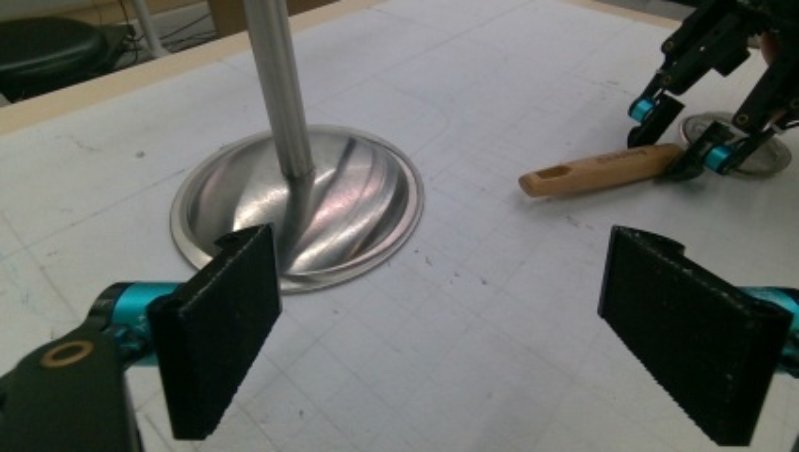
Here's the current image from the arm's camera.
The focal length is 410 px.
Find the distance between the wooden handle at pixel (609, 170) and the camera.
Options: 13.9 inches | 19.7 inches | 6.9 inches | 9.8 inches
9.8 inches
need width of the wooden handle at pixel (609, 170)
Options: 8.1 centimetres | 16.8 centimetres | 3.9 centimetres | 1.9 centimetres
1.9 centimetres
